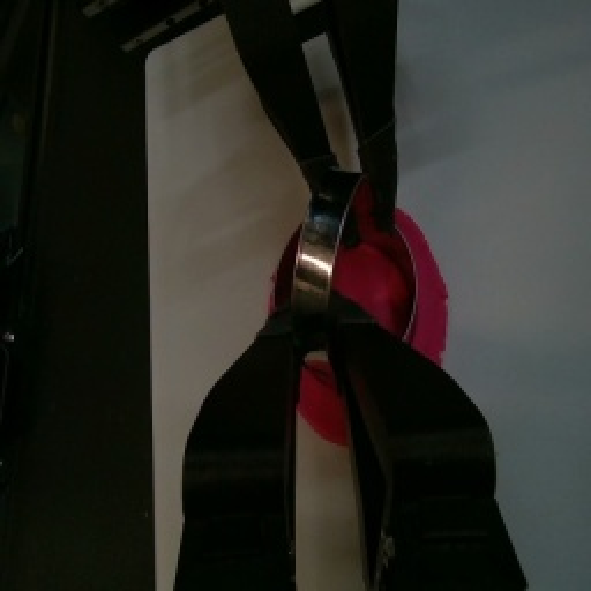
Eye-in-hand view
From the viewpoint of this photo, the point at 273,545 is 6.7 cm away.
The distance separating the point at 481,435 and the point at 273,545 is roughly 4.4 cm.
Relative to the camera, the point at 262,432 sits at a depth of 7.6 cm.
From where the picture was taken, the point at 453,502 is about 7.0 cm away.
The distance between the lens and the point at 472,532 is 6.7 cm.
